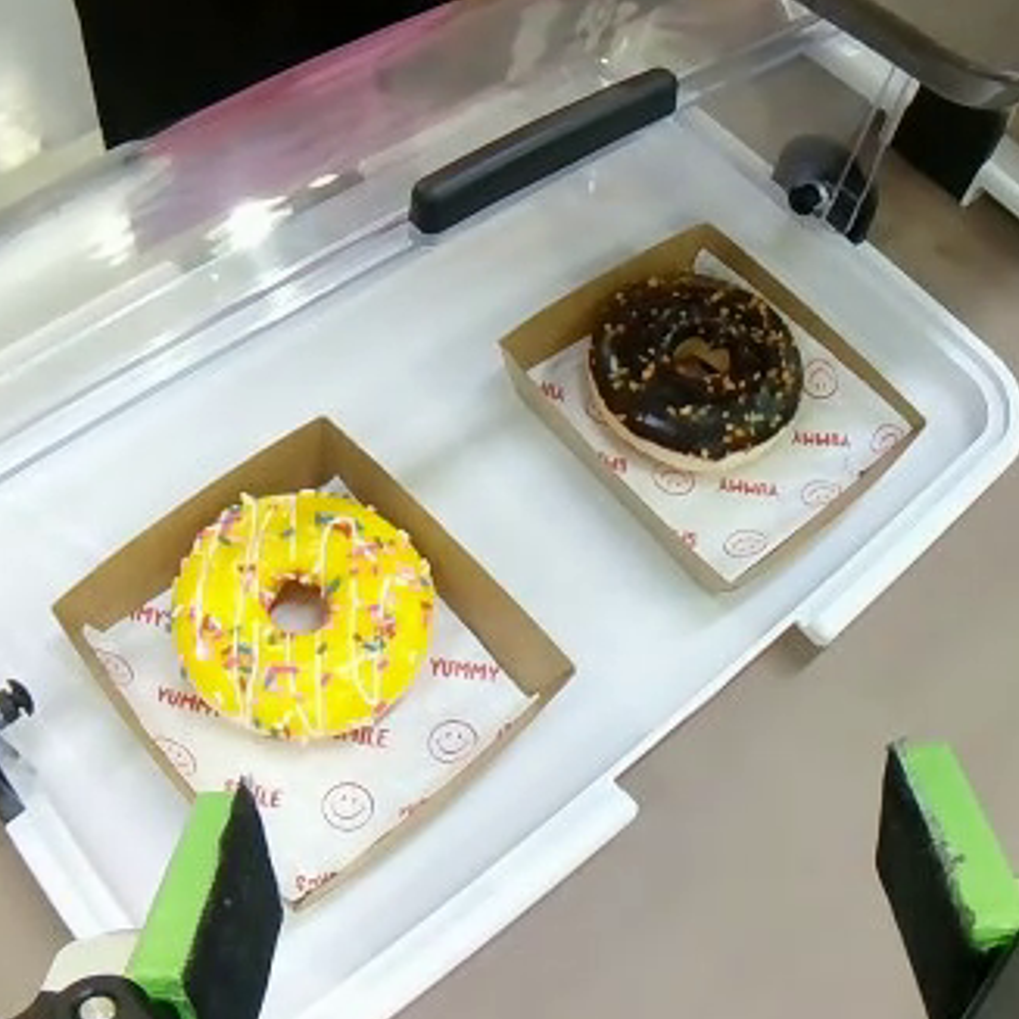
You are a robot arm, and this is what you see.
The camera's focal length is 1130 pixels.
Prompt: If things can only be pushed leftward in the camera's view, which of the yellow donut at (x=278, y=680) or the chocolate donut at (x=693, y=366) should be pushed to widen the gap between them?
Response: the yellow donut

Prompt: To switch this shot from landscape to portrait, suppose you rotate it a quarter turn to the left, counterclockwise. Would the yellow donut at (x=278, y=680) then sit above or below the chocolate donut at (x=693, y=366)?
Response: below

